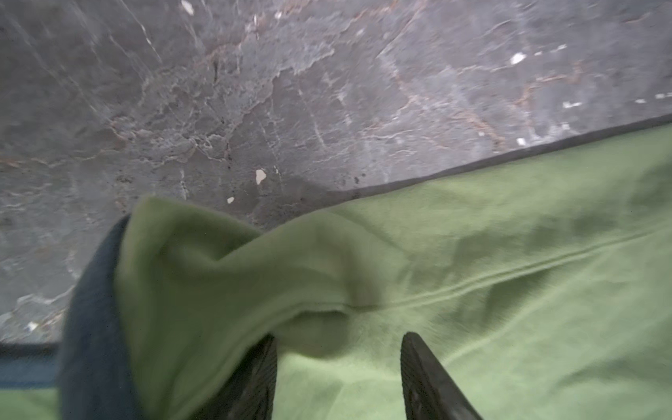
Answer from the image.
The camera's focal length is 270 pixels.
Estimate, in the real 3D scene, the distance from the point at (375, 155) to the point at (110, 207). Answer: 0.119 m
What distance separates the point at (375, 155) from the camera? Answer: 0.129 m
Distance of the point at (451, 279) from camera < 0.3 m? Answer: yes
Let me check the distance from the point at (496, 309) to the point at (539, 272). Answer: 0.030 m
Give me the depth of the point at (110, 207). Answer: 0.115 m
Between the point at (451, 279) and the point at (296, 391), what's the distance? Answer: 0.092 m
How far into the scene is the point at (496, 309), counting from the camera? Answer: 0.136 m
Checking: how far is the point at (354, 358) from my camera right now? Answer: 0.132 m
